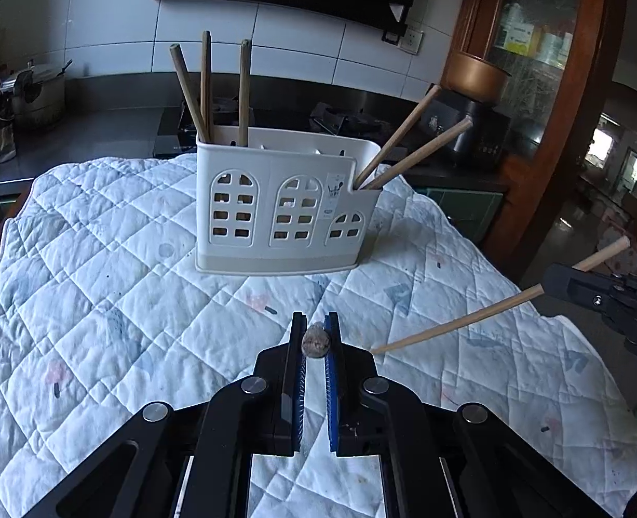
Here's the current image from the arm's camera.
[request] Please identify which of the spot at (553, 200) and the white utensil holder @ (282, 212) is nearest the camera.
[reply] The white utensil holder @ (282, 212)
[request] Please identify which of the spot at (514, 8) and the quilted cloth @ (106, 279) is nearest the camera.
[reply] The quilted cloth @ (106, 279)
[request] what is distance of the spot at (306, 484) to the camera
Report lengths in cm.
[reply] Roughly 18.4 cm
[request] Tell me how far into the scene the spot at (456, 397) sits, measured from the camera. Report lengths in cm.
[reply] Roughly 26.5 cm
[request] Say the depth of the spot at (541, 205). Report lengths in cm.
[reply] Roughly 93.1 cm
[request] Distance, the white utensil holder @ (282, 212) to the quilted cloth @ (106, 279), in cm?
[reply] Roughly 20.2 cm
